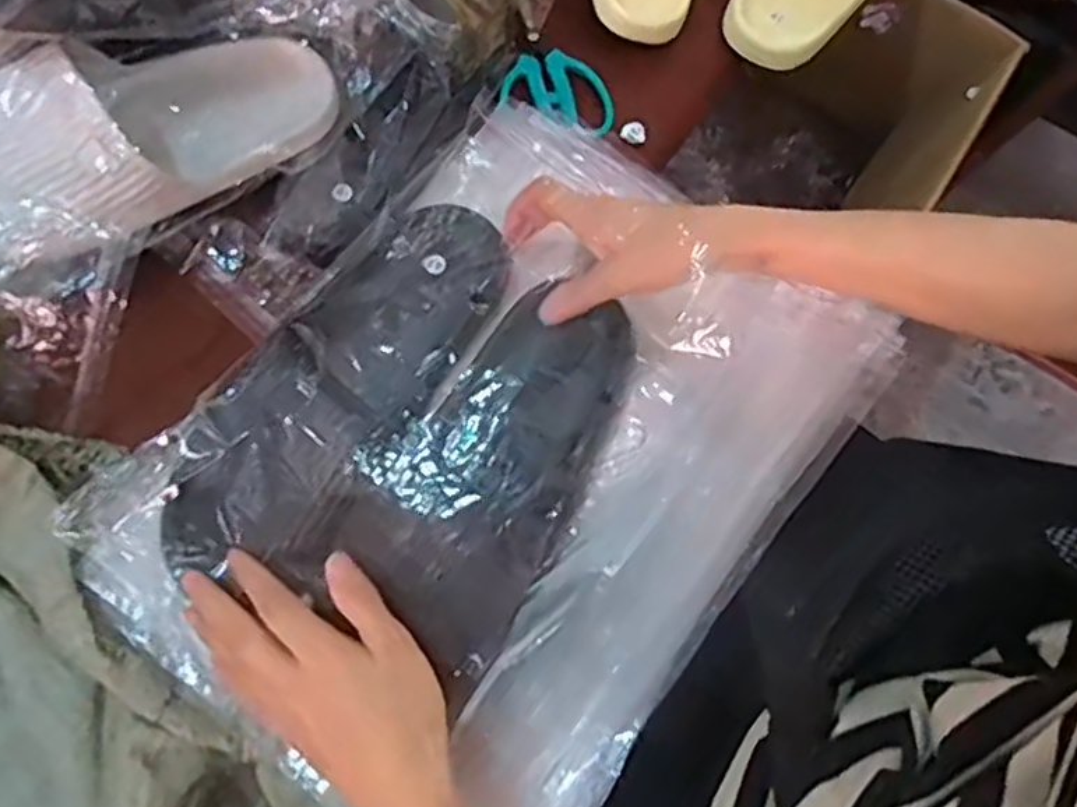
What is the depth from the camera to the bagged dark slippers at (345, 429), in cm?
49.0
